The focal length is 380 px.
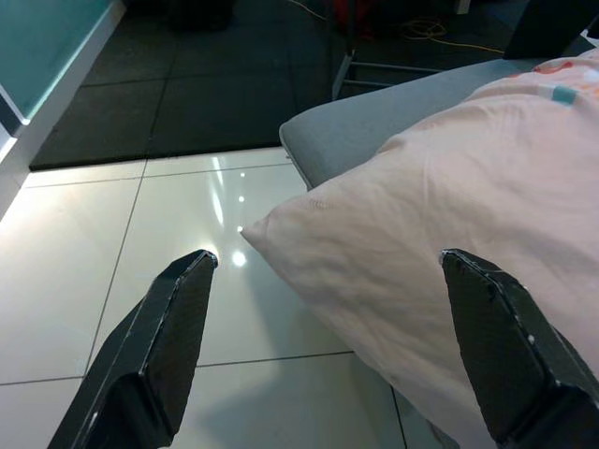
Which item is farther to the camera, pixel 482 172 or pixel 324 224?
pixel 324 224

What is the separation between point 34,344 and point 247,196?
0.585 m

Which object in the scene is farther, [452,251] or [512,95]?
[512,95]

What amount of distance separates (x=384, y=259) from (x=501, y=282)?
236 mm

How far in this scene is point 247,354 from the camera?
79.8cm

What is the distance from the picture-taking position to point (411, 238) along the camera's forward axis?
313mm

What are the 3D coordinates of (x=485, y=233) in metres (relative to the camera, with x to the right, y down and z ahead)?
(0.137, 0.007, 0.287)

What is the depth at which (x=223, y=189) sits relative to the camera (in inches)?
42.76

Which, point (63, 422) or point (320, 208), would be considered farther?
point (320, 208)

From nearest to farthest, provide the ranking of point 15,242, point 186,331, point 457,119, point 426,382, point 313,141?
point 186,331 → point 426,382 → point 457,119 → point 313,141 → point 15,242

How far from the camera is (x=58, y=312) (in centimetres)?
84.6

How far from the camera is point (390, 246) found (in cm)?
32.1

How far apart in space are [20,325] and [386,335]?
859 mm

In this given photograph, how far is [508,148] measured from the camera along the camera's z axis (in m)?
0.335

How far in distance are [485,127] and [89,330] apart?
84.2cm

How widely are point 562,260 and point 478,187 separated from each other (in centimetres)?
8.5

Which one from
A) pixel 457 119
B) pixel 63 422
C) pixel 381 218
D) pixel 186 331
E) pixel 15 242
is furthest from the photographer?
pixel 15 242

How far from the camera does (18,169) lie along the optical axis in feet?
3.600

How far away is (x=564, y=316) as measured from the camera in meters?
0.236

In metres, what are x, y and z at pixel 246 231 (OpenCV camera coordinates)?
(-0.065, 0.008, 0.443)

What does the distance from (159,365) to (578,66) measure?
1.632 feet

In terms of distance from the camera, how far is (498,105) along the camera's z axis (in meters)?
0.383

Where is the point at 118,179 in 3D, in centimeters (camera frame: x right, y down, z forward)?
(-54.8, -13.4, 113.9)
